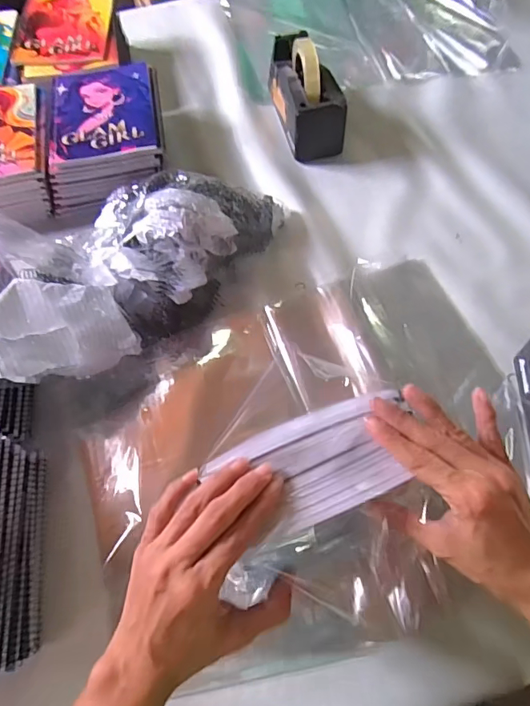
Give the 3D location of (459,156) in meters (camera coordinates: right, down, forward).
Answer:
(0.295, -0.297, 0.716)

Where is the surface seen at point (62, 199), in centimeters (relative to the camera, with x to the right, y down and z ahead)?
(-29.4, -22.3, 68.8)

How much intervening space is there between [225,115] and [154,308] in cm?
40.3

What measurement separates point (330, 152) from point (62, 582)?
0.664 metres

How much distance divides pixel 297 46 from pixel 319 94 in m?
0.076

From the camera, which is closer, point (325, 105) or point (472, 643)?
point (472, 643)

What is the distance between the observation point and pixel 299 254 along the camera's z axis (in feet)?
2.119

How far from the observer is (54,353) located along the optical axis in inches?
19.37

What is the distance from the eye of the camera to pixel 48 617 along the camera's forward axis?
458mm

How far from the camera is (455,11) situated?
896 millimetres

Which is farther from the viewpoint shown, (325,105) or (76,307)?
(325,105)

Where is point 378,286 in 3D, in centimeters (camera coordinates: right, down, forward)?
(14.4, -8.5, 60.3)

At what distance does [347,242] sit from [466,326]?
195 millimetres

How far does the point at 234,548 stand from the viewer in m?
0.282

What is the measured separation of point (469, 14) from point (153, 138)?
2.211ft

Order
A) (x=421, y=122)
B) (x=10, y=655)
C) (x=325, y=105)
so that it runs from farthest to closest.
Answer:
(x=421, y=122)
(x=325, y=105)
(x=10, y=655)

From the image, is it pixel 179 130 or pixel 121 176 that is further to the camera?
pixel 179 130

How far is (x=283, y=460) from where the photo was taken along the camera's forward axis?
31.9 cm

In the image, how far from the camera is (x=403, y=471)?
0.310 metres

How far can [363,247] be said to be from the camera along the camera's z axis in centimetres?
65.3

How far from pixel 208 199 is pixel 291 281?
148 millimetres

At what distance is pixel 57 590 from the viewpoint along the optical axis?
0.472 m

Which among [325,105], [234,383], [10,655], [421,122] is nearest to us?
[10,655]
